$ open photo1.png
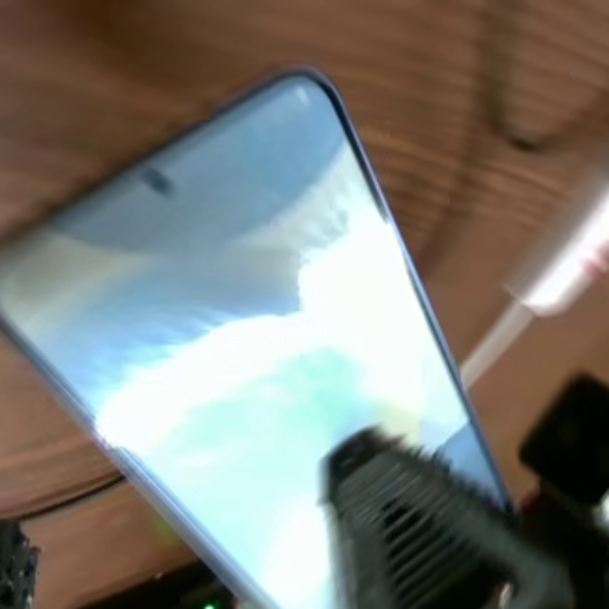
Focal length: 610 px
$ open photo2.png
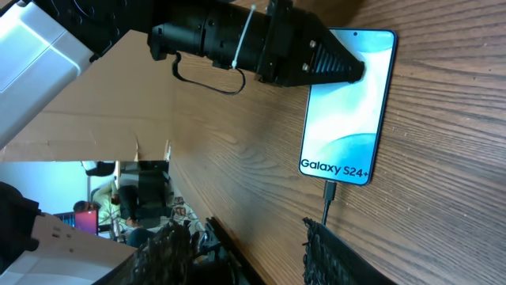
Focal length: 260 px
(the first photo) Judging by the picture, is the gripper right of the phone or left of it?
right
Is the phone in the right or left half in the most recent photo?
right
